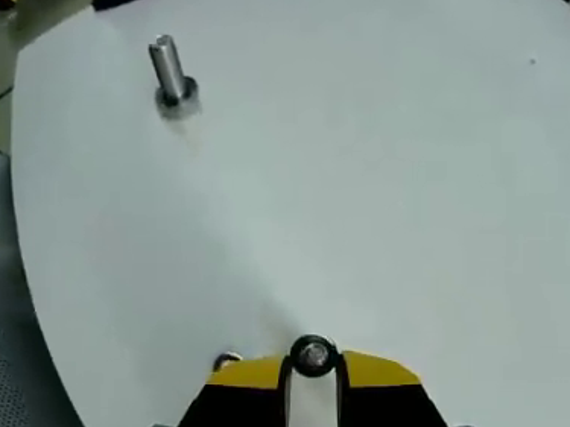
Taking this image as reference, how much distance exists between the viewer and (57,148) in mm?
235

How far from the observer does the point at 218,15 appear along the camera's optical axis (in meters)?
0.314

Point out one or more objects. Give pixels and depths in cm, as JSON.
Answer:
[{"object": "stud", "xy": [166, 75], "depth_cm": 20.8}, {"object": "small metal washer", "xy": [313, 356], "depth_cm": 12.3}]

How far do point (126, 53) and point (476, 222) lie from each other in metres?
0.369

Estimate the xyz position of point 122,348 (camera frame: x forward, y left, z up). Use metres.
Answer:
(0.166, 0.100, -0.082)

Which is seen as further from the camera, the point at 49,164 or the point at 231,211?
the point at 49,164

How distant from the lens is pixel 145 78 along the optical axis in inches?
10.56

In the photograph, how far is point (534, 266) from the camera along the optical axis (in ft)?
0.603

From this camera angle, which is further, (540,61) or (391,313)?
(540,61)

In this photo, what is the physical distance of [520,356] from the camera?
0.157 m

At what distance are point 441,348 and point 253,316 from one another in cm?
11.4

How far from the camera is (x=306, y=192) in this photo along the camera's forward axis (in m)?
0.212

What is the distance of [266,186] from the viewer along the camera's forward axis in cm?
21.4

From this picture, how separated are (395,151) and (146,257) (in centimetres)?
19.0

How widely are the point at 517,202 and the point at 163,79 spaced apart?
289 millimetres

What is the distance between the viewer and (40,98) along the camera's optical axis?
0.270 m

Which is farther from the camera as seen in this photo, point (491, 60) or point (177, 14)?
point (177, 14)

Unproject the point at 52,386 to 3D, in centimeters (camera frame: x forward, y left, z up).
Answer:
(15.1, 15.9, -11.6)
